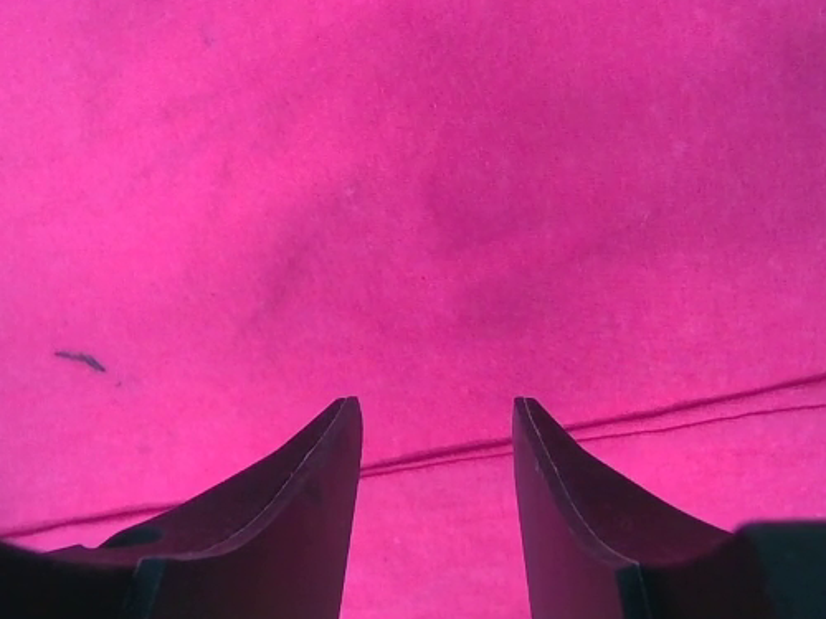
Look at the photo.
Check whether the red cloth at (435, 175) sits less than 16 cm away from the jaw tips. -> Yes.
